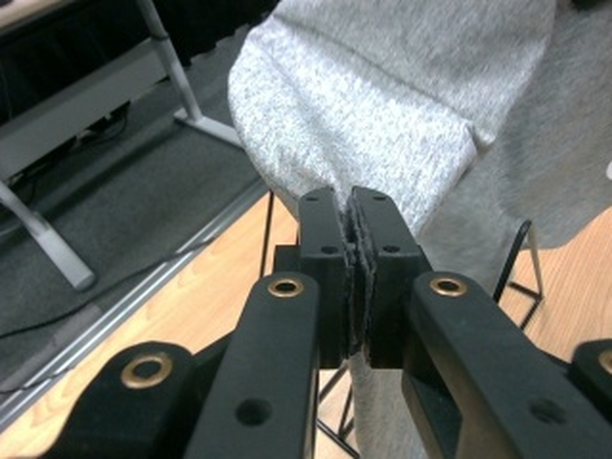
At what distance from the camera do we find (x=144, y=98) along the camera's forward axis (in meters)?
2.089

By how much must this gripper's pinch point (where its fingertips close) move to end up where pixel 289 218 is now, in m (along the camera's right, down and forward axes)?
(-0.030, -0.014, 0.347)

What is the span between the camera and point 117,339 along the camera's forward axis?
394 mm

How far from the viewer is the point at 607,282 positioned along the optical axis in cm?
33.8

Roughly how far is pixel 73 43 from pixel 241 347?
207.5 centimetres

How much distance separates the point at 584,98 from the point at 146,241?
4.640 ft

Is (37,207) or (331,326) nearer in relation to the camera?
(331,326)

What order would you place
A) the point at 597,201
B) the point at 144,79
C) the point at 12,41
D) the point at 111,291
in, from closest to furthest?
1. the point at 597,201
2. the point at 12,41
3. the point at 111,291
4. the point at 144,79

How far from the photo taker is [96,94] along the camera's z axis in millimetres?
1467

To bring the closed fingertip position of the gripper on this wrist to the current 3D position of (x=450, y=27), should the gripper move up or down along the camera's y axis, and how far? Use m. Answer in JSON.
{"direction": "up", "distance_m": 0.079}

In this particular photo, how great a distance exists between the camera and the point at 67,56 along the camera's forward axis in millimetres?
1703

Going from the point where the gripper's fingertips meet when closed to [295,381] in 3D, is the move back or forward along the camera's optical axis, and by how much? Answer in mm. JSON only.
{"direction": "back", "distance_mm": 56}

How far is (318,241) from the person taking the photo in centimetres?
8.8

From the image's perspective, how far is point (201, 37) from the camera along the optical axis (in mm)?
2182

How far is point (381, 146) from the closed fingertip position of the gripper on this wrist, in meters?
0.053

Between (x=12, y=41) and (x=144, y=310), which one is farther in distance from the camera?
(x=12, y=41)

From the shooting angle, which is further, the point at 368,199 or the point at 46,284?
the point at 46,284

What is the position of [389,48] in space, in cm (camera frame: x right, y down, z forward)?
(3.4, -7.3, 16.7)

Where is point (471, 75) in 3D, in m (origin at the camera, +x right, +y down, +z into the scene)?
(0.064, -0.059, 0.158)

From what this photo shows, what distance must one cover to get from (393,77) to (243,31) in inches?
98.40

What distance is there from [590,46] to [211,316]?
34.3 centimetres

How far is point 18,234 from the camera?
1557 millimetres

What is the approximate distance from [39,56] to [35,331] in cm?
107.9

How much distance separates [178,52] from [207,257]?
1.995 metres

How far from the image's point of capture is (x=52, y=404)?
1.183 ft

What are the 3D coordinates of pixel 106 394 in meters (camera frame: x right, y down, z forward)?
(-0.026, 0.022, 0.055)

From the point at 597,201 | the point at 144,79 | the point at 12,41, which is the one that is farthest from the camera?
the point at 144,79
